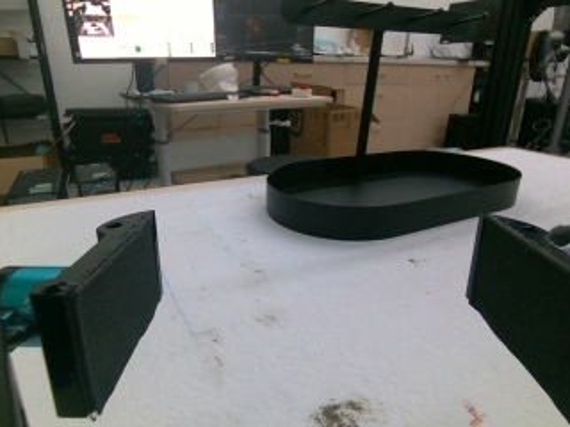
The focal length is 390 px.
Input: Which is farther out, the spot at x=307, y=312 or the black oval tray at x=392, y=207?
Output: the black oval tray at x=392, y=207
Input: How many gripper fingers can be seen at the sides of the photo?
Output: Two
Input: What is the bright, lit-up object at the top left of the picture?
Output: A computer monitor
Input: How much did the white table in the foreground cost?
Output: The photo doesn't show what the table cost, so I can't tell.
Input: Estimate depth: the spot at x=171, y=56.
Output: approximately 1.68 m
